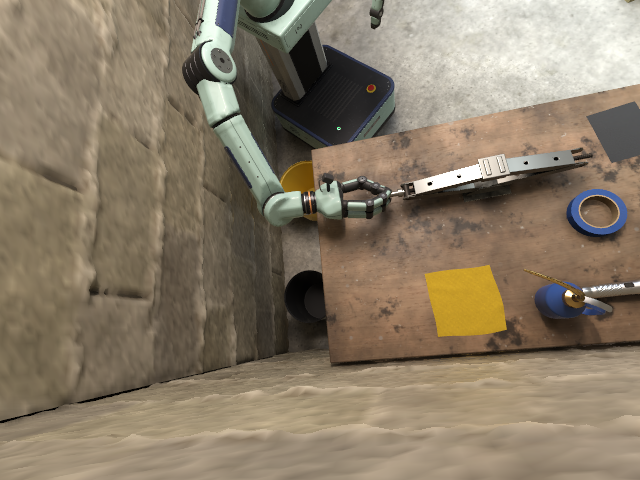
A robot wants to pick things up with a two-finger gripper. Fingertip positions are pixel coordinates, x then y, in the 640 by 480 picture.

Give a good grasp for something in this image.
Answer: [[585, 318], [599, 293]]

